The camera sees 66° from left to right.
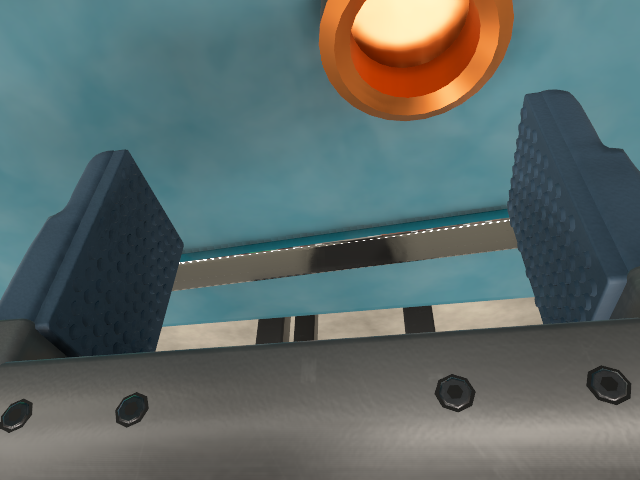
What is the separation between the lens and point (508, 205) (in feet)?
0.432

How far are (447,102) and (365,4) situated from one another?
0.160 feet

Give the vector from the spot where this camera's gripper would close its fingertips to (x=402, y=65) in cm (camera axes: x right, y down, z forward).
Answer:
(3.3, -5.7, 7.6)

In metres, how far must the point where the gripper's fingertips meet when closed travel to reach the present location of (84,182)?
0.059

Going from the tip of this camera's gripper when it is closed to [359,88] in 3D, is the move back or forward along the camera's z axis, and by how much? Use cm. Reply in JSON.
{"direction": "forward", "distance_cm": 5.7}

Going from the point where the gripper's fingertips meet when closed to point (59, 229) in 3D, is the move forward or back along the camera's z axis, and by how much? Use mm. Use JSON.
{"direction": "back", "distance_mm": 25}

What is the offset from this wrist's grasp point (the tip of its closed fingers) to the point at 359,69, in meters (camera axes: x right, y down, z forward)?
(0.013, -0.049, 0.058)

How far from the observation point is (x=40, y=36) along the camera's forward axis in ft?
0.666

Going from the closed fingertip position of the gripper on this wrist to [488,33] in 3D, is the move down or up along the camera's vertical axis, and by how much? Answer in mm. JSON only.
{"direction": "up", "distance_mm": 56}

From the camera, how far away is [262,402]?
0.212ft

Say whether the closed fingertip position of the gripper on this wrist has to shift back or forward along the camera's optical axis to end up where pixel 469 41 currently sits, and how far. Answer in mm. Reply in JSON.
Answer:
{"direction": "forward", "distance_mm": 54}

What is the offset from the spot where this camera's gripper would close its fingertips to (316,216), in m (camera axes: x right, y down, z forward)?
(-0.004, 0.002, 0.151)

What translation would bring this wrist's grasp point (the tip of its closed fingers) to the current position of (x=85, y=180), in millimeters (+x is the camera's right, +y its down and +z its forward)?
(-57, 2, -14)

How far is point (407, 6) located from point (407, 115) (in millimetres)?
40

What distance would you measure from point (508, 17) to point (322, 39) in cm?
6.4

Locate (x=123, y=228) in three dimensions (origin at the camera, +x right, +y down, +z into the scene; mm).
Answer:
(-47, -3, 117)

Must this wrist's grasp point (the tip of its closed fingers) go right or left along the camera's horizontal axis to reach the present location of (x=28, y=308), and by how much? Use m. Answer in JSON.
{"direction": "left", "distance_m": 0.056}

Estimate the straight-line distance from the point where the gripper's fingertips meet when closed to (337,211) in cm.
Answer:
14.8

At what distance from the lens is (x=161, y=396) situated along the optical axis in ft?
0.223

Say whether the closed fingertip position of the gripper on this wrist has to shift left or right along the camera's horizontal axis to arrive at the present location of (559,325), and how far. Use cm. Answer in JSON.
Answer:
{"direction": "right", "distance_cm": 3.0}
